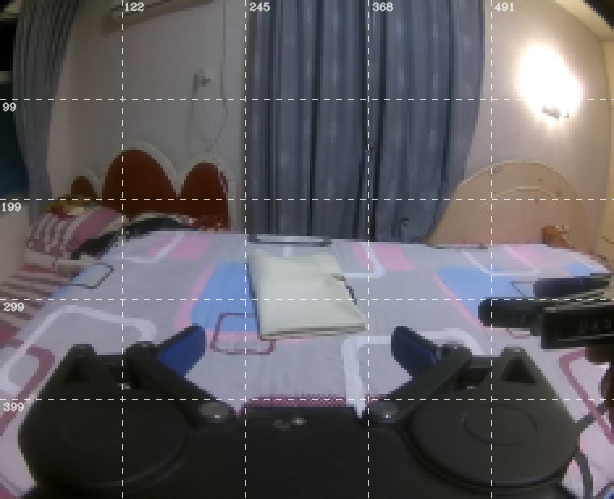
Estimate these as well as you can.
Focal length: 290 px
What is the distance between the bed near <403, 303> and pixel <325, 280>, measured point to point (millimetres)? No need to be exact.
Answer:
About 175 millimetres apart.
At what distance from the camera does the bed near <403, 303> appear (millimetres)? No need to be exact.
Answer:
About 571 millimetres from the camera.
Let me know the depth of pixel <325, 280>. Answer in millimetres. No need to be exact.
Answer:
Maybe 599 millimetres.
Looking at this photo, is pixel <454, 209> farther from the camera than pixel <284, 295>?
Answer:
Yes.
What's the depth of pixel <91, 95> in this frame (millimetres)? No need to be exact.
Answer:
Its depth is about 1437 millimetres.
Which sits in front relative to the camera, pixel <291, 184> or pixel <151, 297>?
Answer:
It's pixel <151, 297>.
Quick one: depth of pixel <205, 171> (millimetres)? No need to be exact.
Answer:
It's roughly 1649 millimetres from the lens.
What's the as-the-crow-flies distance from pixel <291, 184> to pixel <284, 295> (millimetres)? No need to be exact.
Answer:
Roughly 1191 millimetres in a straight line.
